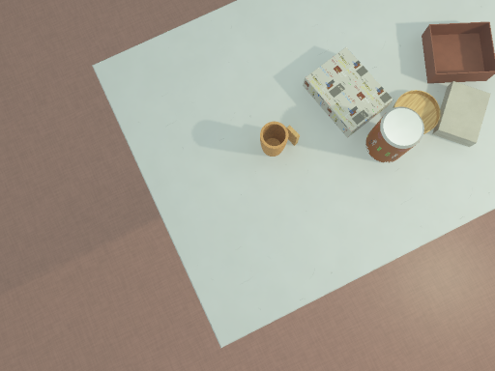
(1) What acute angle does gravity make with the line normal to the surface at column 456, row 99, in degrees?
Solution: Approximately 0 degrees
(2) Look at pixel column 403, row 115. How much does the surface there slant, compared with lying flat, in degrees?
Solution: Approximately 0 degrees
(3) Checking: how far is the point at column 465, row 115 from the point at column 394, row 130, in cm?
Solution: Approximately 18.7 cm
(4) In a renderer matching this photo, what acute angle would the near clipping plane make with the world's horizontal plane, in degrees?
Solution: Approximately 11 degrees
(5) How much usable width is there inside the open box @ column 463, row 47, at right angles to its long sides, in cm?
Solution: Approximately 10.0 cm
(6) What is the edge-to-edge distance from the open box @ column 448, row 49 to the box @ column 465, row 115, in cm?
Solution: Approximately 0.9 cm
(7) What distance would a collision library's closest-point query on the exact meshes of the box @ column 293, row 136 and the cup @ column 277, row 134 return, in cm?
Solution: Approximately 0.7 cm
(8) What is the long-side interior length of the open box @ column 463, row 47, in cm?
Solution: Approximately 11.2 cm
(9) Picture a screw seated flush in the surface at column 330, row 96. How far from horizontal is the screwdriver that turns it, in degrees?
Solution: Approximately 89 degrees
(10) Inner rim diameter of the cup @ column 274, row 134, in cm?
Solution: Approximately 4.1 cm
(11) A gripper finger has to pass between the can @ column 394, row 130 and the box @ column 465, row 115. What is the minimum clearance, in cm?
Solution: Approximately 5.7 cm
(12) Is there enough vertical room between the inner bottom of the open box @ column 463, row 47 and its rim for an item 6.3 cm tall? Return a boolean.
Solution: False
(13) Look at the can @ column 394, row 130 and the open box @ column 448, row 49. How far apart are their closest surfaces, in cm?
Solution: Approximately 11.7 cm
